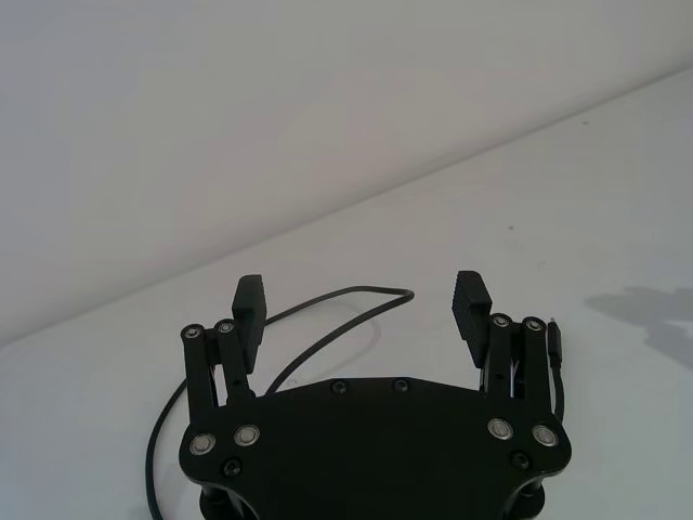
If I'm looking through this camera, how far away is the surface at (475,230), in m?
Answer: That's 0.486 m.
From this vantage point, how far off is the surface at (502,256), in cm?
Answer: Looks like 44.3 cm.
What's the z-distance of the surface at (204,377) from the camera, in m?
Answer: Around 0.136 m.
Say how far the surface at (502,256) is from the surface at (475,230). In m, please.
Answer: Best guess: 0.054 m.
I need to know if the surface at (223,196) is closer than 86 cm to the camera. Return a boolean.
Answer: true
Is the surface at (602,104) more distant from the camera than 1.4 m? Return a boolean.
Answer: false
